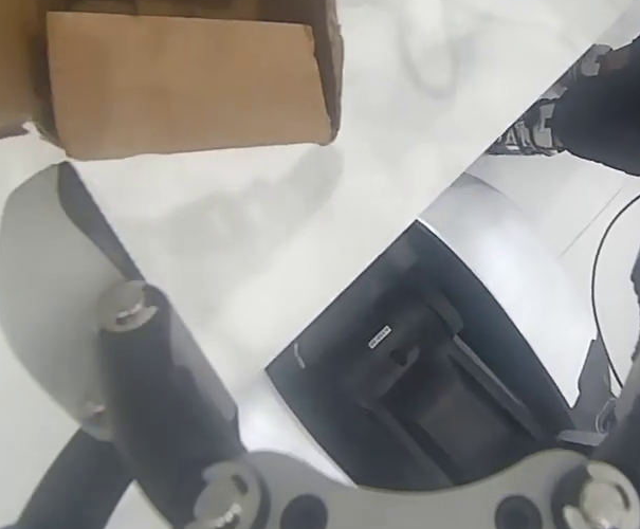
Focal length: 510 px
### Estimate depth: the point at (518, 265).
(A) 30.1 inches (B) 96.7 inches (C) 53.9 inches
(A) 30.1 inches

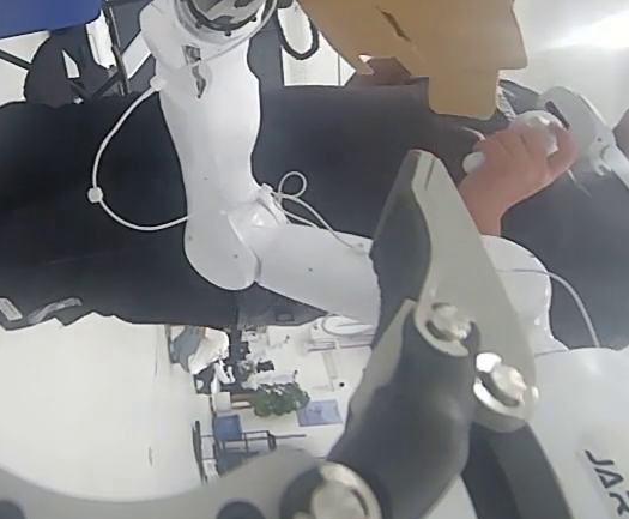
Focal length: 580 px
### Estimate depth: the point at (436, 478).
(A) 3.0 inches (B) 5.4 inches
(A) 3.0 inches

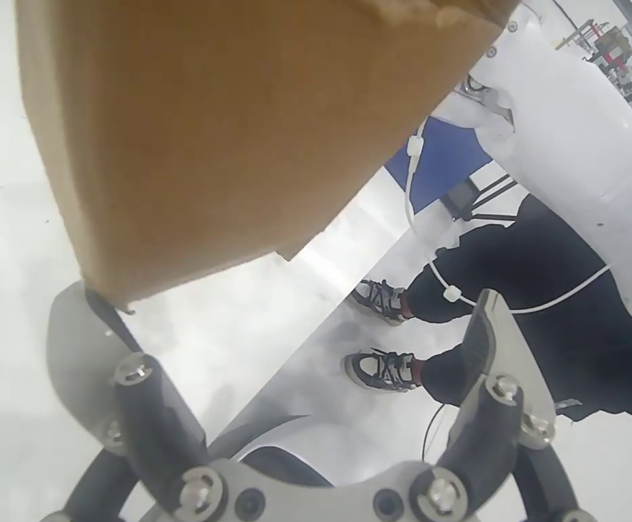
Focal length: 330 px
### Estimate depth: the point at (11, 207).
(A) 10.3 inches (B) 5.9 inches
(A) 10.3 inches

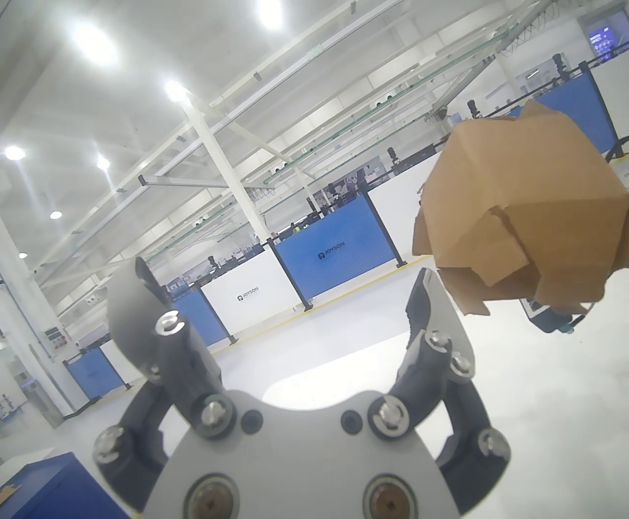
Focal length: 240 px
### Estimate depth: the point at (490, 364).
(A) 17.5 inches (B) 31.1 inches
(A) 17.5 inches

